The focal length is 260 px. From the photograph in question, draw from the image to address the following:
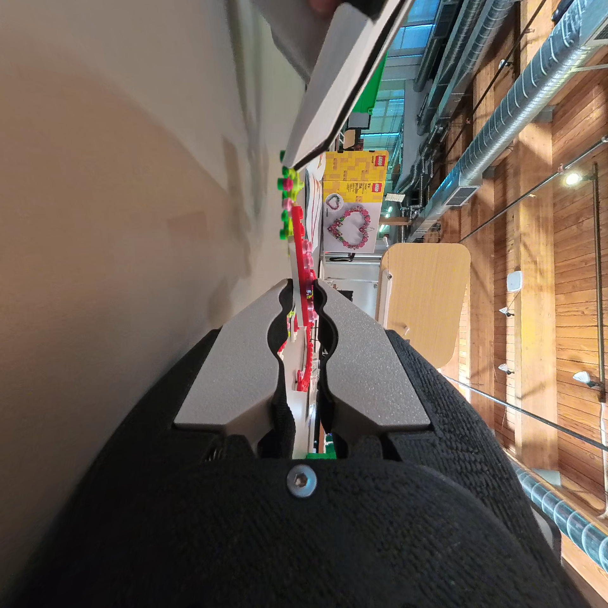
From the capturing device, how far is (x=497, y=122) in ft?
10.003

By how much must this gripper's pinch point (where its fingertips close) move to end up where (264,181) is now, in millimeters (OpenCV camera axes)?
(-27, -69, 20)

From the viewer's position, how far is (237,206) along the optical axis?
0.132 metres

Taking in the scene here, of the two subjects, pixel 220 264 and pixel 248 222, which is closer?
pixel 220 264

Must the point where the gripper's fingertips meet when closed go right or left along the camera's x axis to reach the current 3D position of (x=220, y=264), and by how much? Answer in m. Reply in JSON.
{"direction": "left", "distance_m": 0.038}

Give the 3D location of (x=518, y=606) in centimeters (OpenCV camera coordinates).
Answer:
(3.1, 4.3, 3.7)

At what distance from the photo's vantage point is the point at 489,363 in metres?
4.254

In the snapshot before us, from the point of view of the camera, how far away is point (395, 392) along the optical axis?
7.2 centimetres

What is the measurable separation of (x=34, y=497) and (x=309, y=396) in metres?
0.514

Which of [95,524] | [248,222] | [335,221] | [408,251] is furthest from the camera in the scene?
[335,221]

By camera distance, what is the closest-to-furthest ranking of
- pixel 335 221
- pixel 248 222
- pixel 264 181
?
pixel 248 222
pixel 264 181
pixel 335 221

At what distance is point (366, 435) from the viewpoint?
2.56 inches

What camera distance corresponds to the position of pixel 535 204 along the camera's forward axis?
3.257 meters

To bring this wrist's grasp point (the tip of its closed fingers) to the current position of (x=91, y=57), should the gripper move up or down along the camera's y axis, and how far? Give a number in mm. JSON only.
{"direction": "up", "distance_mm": 39}

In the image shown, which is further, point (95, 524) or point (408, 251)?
point (408, 251)

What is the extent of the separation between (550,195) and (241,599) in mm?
4699

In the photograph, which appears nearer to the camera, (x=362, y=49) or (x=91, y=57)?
(x=91, y=57)

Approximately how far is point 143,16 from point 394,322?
26.03 inches

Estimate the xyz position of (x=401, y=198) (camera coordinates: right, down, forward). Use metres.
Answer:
(1.792, -1.956, 4.709)

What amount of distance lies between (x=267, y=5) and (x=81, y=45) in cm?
9.7

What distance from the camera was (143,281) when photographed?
72 millimetres

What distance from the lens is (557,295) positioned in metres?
3.089

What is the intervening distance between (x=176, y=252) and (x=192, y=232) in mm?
13

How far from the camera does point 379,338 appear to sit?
0.091 metres

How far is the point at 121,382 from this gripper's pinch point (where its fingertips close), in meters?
0.105

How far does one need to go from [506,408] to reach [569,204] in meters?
2.897

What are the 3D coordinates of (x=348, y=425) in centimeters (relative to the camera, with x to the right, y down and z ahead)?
(1.2, 3.3, 7.0)
